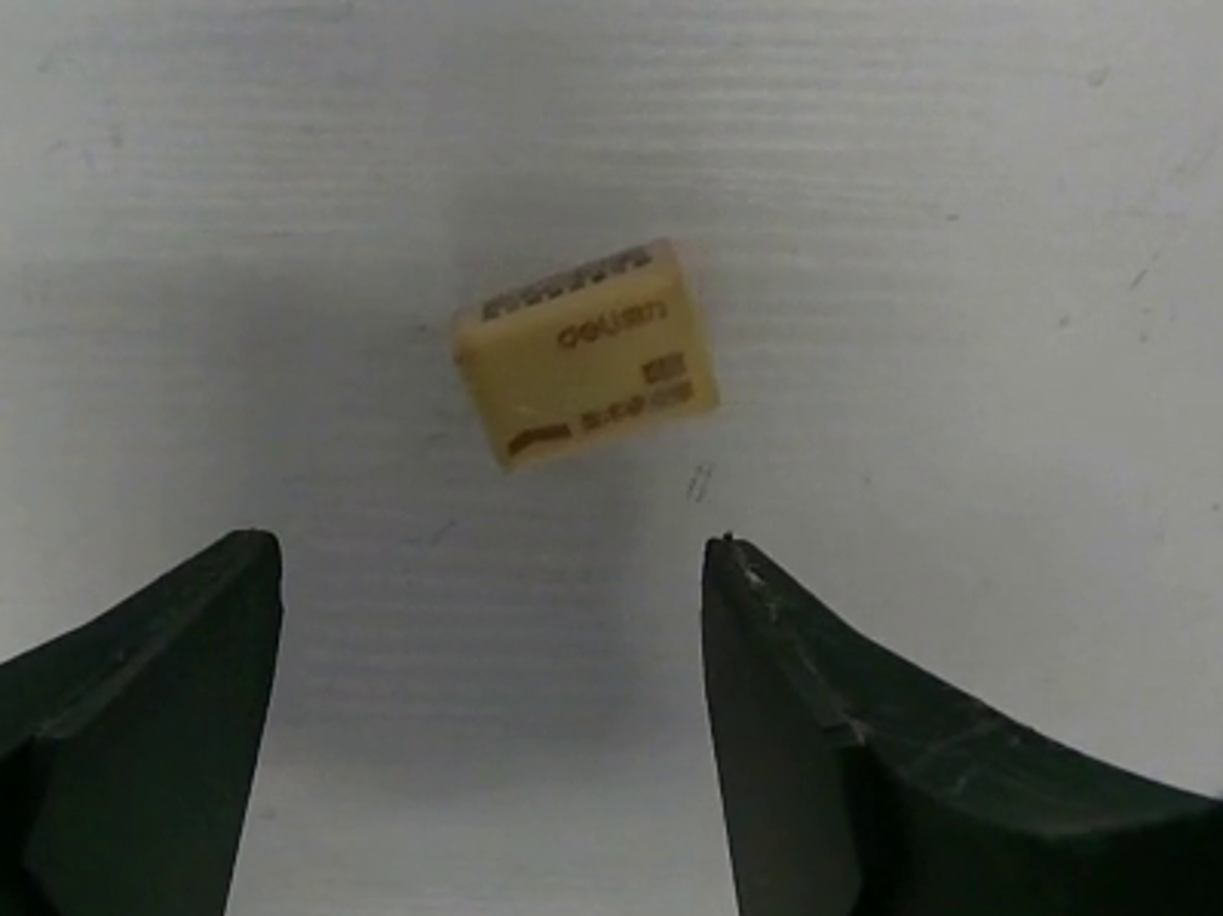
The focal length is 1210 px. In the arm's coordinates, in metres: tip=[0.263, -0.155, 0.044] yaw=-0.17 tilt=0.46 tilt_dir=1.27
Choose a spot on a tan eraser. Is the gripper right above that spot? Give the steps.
Tan eraser: pixel (583, 356)
Going straight down, the gripper lands at: (479, 442)
Gap right in the image: about 0.014 m
Gap up in the image: about 0.019 m
Image right, in the arm's axes = (cos(yaw), sin(yaw)) = (cos(-0.17), sin(-0.17)) = (0.986, -0.169)
Image up, in the arm's axes = (-sin(yaw), cos(yaw)) = (0.169, 0.986)
Move = gap right * image right + gap up * image up = 0.014 * (0.986, -0.169) + 0.019 * (0.169, 0.986) = (0.017, 0.016) m
Target = tip + move = (0.263, -0.155) + (0.017, 0.016) = (0.280, -0.139) m
Length of the move = sqrt(0.017^2 + 0.016^2) = 0.023 m
Lined up (within 0.02 m)? 0.023 >= 0.02, so no
